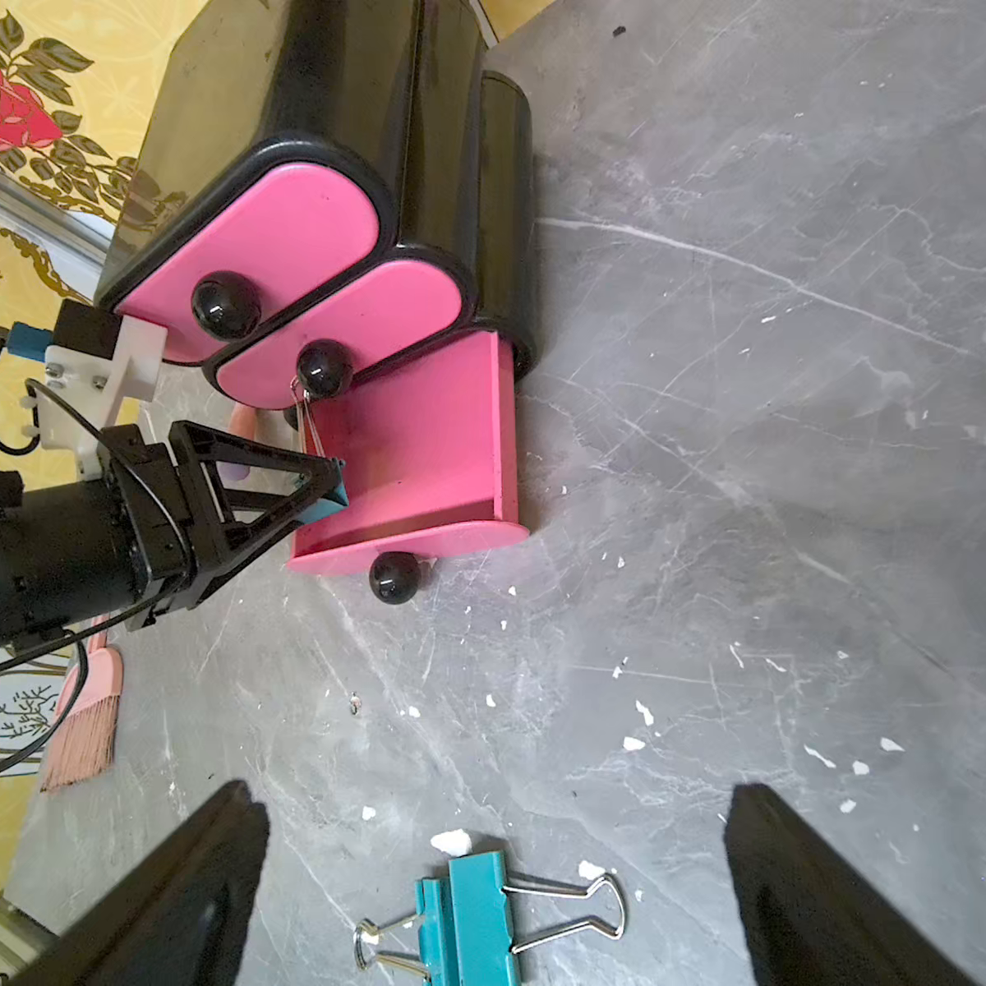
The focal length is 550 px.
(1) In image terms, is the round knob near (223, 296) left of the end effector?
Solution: Yep.
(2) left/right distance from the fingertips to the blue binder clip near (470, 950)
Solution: Left 7 millimeters.
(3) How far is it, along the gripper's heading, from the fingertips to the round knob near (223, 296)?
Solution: Approx. 208 millimeters.
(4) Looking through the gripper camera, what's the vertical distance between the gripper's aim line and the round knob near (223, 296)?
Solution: Up 50 millimeters.
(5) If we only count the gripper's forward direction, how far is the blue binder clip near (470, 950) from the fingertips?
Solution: Approx. 75 millimeters.
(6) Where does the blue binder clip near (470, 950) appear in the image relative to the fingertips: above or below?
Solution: Below.
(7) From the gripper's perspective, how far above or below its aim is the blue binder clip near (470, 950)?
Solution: Down 195 millimeters.
